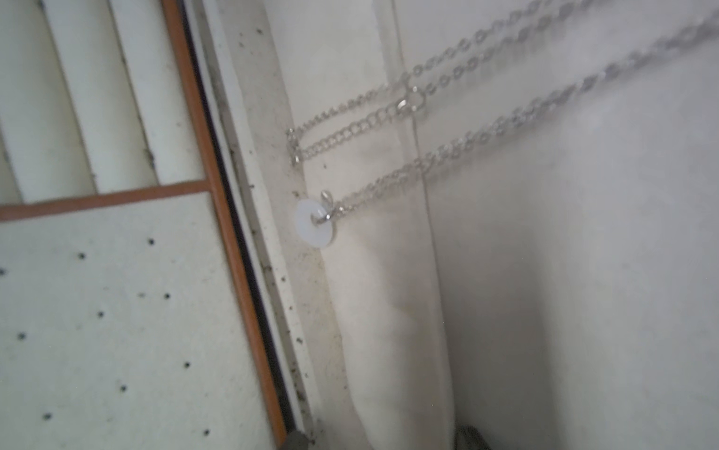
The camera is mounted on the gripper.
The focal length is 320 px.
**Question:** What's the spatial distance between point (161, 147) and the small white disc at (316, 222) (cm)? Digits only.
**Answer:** 4.8

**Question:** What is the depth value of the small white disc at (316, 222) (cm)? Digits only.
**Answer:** 10.7

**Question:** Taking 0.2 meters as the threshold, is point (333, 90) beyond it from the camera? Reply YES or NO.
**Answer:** NO

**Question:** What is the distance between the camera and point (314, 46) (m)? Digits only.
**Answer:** 0.101

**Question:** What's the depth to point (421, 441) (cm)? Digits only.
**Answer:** 9.4

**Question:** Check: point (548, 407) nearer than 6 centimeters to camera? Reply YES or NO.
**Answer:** NO

